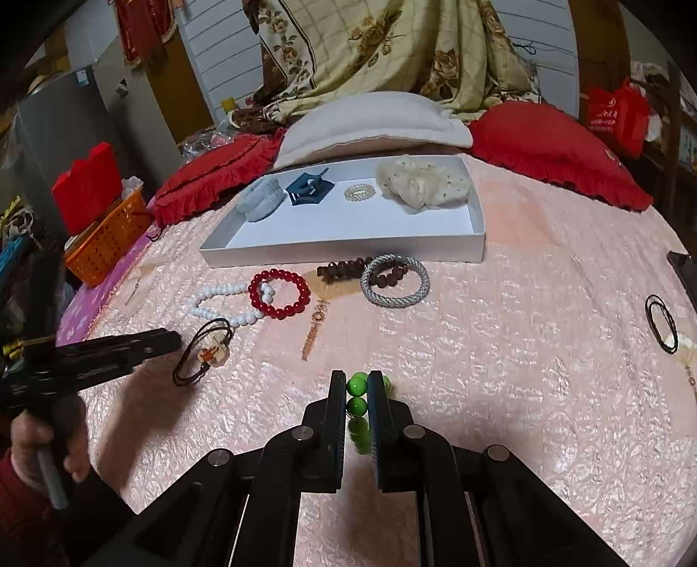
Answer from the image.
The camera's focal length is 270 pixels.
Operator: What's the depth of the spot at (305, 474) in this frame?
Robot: 6.0 cm
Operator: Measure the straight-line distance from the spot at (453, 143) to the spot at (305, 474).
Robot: 47.5 cm
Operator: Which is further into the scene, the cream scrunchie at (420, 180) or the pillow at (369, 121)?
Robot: The pillow
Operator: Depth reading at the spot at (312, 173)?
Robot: 42.8 cm
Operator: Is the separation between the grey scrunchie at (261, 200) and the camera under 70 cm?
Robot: Yes
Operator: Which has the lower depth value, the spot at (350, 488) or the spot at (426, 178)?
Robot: The spot at (350, 488)
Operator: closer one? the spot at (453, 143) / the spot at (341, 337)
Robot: The spot at (341, 337)
